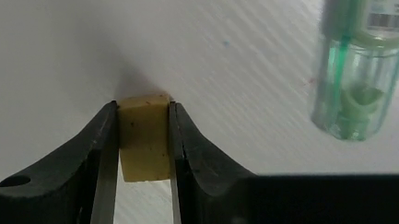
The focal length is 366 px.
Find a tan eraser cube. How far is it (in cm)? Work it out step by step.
Pixel: (143, 138)
Endpoints: (144, 96), (144, 181)
Span in pixels = 181 - 96 = 85 px
Real span ≈ 3.3 cm
Depth = focal length × real span / span in pixels = 366 × 3.3 / 85 = 14.2 cm
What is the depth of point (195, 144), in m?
0.10
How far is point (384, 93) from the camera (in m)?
0.14
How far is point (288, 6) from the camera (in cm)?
13.8
